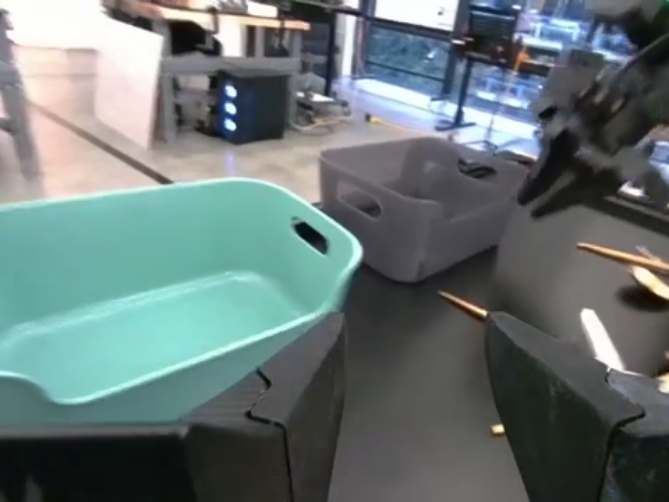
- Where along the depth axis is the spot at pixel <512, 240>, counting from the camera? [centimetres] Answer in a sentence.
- The distance from the camera to the spot at pixel <512, 240> is 50 cm.
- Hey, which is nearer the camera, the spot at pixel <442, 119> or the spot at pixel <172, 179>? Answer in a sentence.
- In the depth comparison of the spot at pixel <442, 119> and the spot at pixel <172, 179>, the closer one is the spot at pixel <172, 179>.
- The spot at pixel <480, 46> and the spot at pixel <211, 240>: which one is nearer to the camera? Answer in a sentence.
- Comparing how far the spot at pixel <480, 46> and the spot at pixel <211, 240> are from the camera, the nearer is the spot at pixel <211, 240>.
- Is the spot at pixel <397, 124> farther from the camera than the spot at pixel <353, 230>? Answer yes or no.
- Yes.
